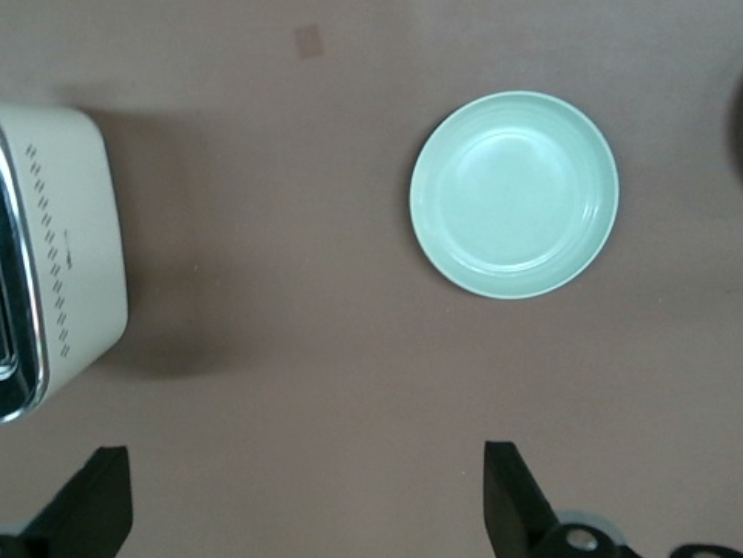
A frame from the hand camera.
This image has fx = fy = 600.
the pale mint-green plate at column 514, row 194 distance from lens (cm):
58.5
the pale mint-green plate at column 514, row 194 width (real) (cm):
20.1
